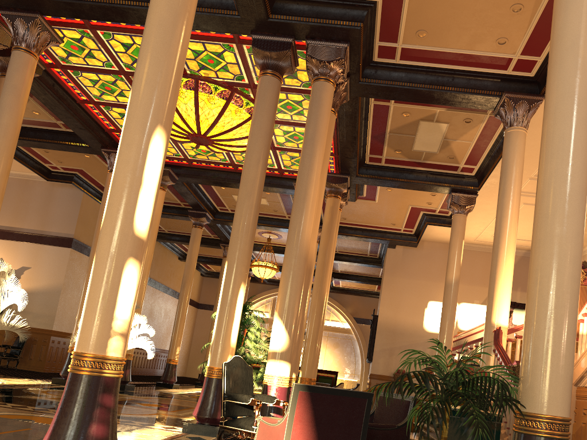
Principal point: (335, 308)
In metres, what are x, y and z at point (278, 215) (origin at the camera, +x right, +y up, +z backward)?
(-1.88, 3.18, -16.95)

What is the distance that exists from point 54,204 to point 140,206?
14960 mm

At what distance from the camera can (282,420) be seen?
3.38m

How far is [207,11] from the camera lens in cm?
719

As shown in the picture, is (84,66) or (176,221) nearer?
(84,66)

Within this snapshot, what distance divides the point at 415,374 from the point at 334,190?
9449 millimetres

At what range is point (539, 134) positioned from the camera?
9994 mm

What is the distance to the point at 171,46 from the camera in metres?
3.89

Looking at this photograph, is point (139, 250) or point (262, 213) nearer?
point (139, 250)

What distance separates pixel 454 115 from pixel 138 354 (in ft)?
57.8

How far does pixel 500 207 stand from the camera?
802cm

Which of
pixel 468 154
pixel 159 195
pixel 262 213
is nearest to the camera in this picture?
pixel 468 154

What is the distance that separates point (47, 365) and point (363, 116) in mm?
12436

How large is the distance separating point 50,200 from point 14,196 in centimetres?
123

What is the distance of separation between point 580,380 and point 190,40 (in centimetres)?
826

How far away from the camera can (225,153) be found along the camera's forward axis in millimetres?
12551

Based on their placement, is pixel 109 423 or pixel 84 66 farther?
pixel 84 66

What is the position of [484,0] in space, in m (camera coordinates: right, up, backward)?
(1.97, 4.13, -6.66)

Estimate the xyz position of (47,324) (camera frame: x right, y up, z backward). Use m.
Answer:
(-8.98, -0.50, -15.70)

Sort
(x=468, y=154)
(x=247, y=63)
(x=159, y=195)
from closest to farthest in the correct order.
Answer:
(x=247, y=63) < (x=468, y=154) < (x=159, y=195)

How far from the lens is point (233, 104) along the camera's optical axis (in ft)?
31.7

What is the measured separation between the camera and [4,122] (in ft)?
24.8

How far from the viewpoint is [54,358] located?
16.0 m
